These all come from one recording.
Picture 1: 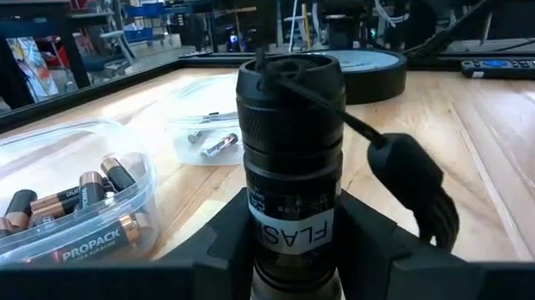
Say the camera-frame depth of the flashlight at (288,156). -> The flashlight at (288,156) sits about 7.0 cm away.
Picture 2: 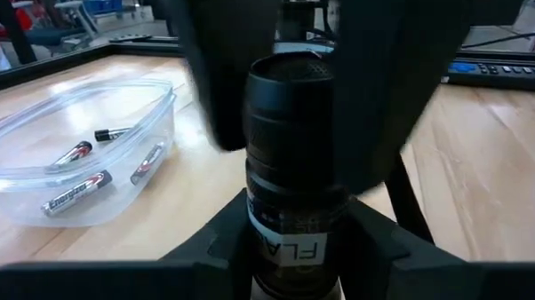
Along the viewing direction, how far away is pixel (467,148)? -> Somewhere near 23.0 cm.
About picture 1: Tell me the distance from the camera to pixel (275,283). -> Its depth is about 8.4 cm.
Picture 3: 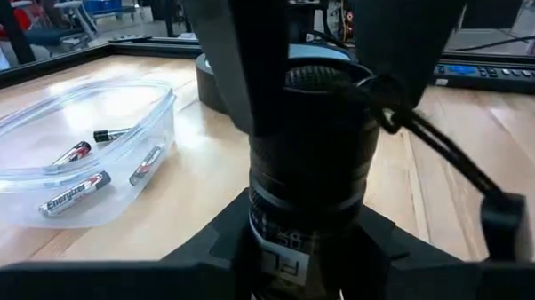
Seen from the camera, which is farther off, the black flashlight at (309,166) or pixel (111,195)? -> Pixel (111,195) sits farther back.
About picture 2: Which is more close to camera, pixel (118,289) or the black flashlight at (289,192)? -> pixel (118,289)
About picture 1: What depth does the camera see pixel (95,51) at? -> I'd say 302.8 cm.
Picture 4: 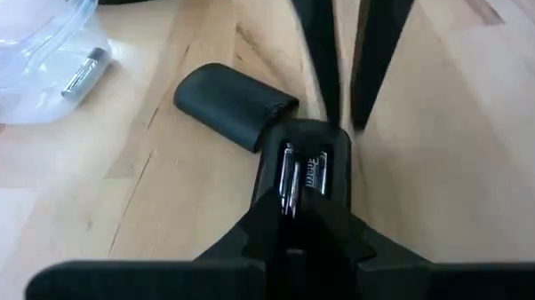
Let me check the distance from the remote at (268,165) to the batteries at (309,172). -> ~1.6 cm
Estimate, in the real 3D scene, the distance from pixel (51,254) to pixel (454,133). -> It's about 17.4 cm.
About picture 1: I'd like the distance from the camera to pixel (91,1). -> 337.3 cm or so.
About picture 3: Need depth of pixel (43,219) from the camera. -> 16.9 cm or so.
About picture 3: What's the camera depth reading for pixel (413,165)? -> Estimated at 21.6 cm.
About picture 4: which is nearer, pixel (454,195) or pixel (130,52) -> I'd say pixel (454,195).
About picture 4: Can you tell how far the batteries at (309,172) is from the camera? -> The batteries at (309,172) sit about 10.4 cm away.
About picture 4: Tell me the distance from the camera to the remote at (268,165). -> 10.8 cm from the camera.
